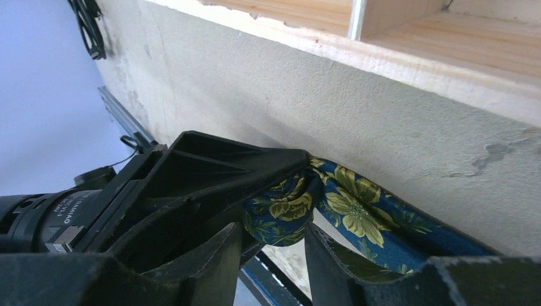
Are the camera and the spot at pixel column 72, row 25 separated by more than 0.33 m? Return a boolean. True
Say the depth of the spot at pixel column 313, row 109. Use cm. 15.8 cm.
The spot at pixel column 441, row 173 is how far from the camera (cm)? 11.7 cm.
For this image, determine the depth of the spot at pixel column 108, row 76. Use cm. 55.3 cm.
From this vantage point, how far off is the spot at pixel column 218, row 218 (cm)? 15.1 cm.
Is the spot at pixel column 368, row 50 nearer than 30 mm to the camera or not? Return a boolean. False
